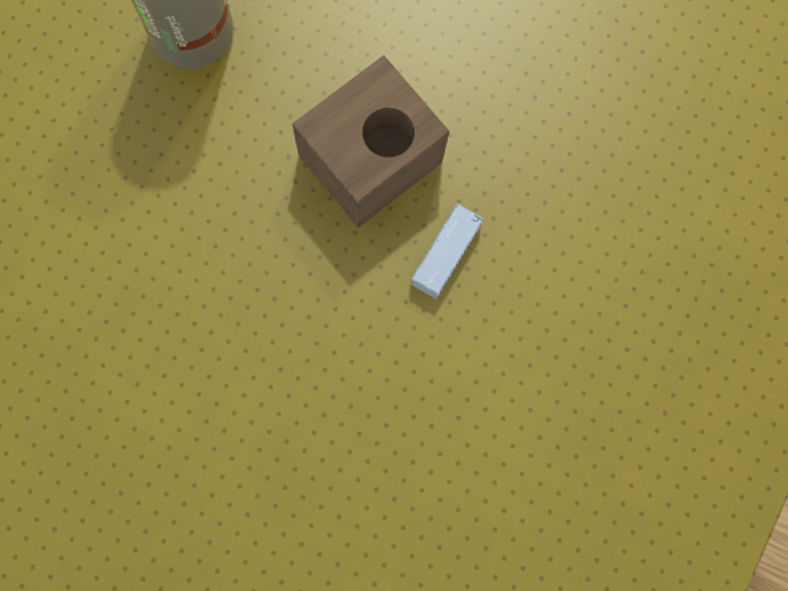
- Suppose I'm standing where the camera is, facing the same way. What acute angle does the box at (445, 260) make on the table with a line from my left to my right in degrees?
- 59 deg
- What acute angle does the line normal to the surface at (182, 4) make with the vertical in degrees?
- 90 deg
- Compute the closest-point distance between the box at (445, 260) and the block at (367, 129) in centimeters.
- 2.9 cm
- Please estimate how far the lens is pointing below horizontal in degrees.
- 79 deg
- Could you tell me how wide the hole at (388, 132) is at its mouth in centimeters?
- 3.0 cm
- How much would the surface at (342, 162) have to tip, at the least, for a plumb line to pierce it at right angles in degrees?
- 0 deg
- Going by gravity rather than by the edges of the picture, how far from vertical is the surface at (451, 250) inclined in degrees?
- 90 deg
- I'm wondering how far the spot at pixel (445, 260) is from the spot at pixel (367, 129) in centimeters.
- 9.0 cm
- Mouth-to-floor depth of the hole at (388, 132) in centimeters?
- 3.4 cm
